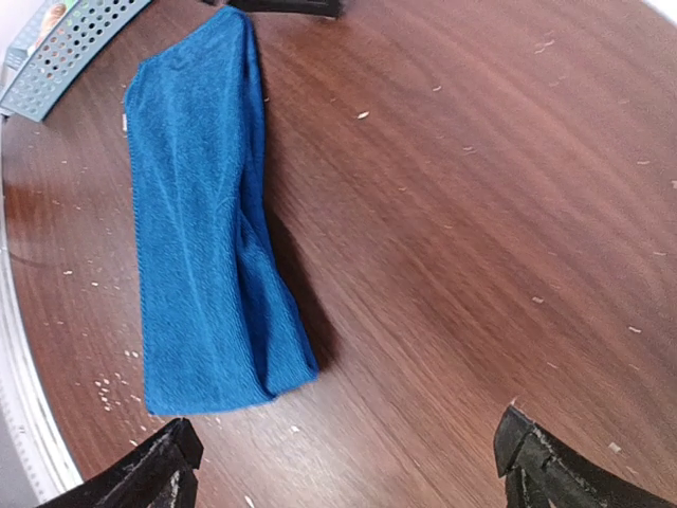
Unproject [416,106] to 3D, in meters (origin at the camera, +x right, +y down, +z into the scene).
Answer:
(0.048, -0.096, 0.222)

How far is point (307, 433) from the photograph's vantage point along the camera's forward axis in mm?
198

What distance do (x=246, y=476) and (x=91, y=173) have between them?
319 millimetres

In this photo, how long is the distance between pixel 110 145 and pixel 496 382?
38.8 cm

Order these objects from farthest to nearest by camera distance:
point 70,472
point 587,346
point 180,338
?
point 70,472, point 180,338, point 587,346

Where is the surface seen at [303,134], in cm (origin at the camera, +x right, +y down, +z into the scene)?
(-2.8, -8.1, 23.8)

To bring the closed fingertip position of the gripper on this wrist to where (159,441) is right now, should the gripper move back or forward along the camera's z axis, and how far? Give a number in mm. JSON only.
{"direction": "back", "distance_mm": 17}

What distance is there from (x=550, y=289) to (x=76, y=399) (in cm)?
39.3

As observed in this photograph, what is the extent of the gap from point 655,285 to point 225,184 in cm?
27.8

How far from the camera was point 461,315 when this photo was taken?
0.623 ft

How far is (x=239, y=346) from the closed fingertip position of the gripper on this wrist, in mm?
113

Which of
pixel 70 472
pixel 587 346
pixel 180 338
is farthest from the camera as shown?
pixel 70 472

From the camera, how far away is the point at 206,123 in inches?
9.94

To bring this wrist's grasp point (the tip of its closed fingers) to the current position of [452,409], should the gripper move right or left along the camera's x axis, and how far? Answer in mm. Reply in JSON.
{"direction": "right", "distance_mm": 59}

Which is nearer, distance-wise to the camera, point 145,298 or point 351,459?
point 351,459

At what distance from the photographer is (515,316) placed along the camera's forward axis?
0.596ft

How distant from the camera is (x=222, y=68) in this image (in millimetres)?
267

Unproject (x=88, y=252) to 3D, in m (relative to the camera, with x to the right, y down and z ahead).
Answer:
(-0.240, 0.000, 0.278)

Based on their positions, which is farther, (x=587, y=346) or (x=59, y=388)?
(x=59, y=388)

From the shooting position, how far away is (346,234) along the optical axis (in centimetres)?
21.6

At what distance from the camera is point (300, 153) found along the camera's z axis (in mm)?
235

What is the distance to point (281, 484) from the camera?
19.4cm

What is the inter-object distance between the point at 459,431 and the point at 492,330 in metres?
0.06

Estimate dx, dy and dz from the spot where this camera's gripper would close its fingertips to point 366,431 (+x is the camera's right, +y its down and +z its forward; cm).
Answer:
(1.1, 4.9, 9.7)

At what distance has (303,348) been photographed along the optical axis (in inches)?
7.58

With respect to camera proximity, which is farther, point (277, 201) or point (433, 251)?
point (277, 201)

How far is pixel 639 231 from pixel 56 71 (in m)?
0.63
